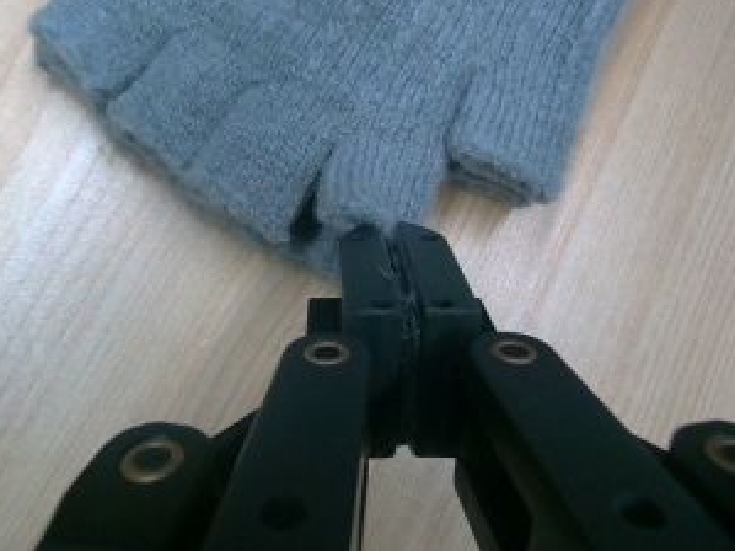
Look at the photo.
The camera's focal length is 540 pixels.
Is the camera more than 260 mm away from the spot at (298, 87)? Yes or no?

No

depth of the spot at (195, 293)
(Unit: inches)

5

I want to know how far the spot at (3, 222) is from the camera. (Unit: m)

0.12

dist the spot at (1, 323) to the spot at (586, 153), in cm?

15

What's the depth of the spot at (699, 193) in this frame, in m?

0.15

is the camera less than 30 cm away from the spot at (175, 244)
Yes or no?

Yes

